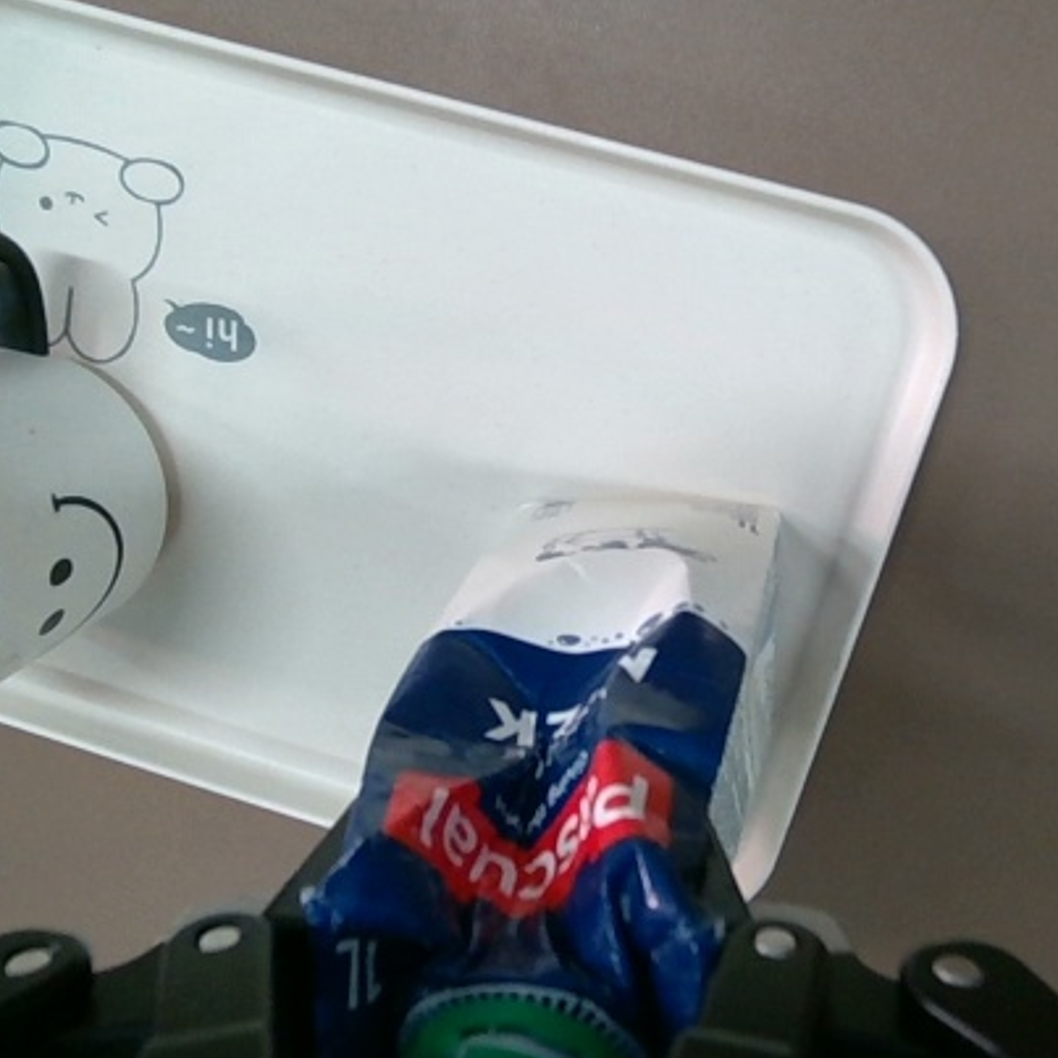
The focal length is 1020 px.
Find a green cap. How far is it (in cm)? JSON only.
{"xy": [486, 1048], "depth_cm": 10.8}
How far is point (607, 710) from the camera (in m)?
0.152
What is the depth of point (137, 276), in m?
0.296
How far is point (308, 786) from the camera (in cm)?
32.8
